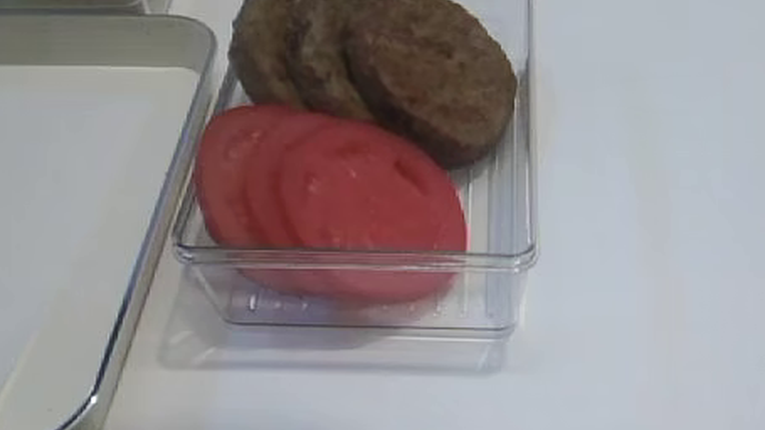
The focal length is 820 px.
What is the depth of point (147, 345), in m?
0.32
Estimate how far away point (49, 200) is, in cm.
36.6
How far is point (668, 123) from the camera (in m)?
0.41
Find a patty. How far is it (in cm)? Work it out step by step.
Position in the image: (434, 79)
Endpoints: (353, 18), (507, 123)
Apparent span = sqrt((507 - 353)^2 + (123 - 18)^2) = 186 px
Actual span: about 7.9 cm
Depth = focal length * actual span / apparent span = 820 * 7.9 / 186 = 34.8 cm
